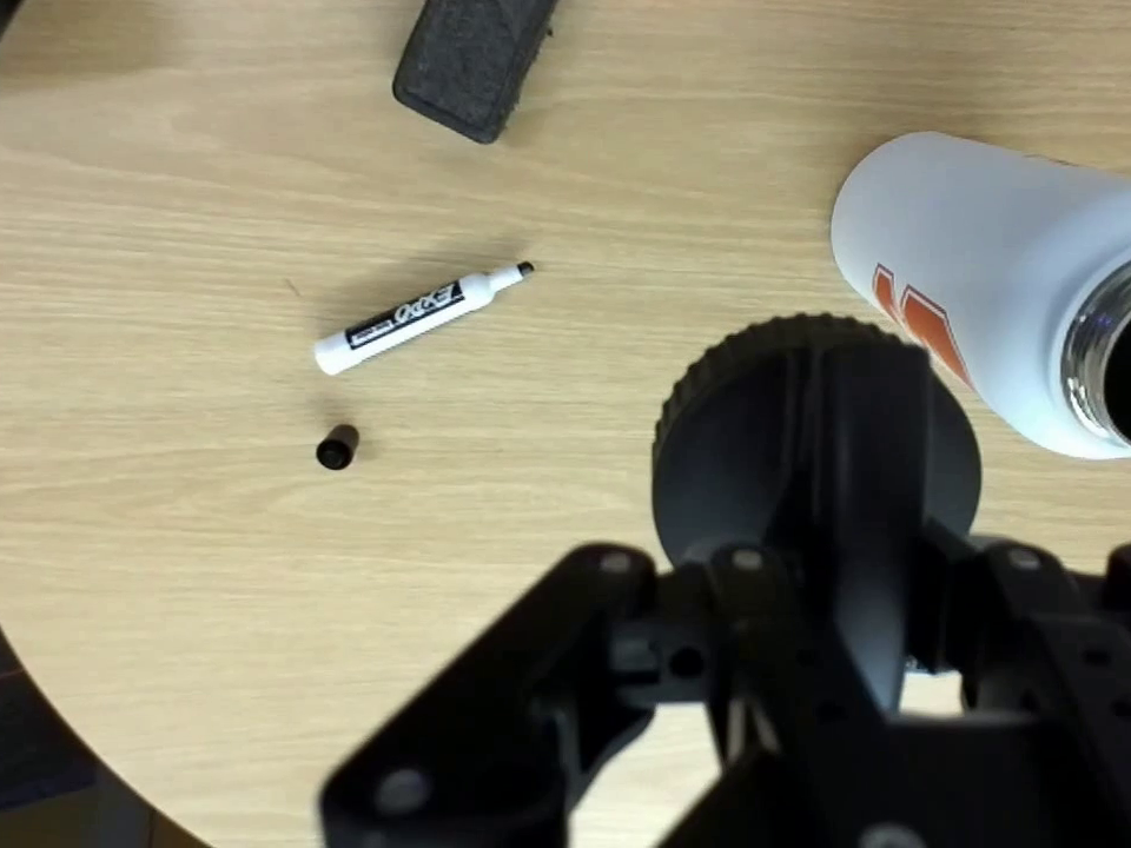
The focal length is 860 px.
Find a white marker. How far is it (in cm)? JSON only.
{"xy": [424, 313], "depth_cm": 43.5}
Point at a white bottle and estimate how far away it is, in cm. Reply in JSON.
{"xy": [1069, 275], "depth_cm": 25.3}
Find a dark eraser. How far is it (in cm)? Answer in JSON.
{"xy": [477, 37], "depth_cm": 37.8}
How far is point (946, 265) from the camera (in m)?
0.311
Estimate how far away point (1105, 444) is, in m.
0.256
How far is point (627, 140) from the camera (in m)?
0.428
